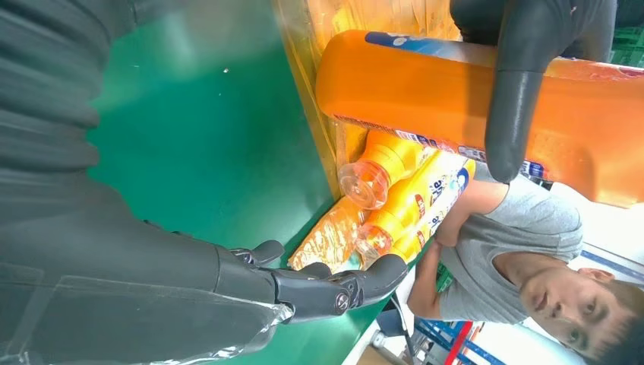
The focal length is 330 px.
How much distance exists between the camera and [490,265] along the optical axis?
0.79 m

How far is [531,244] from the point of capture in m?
0.72

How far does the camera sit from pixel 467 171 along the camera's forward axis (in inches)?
23.75

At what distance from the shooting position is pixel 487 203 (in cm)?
72.3

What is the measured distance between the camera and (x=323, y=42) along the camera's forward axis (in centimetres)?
30.5

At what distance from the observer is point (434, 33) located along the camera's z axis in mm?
429

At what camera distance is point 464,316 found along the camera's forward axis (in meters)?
0.88

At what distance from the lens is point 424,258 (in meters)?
0.92

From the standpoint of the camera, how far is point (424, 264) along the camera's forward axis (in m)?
0.92
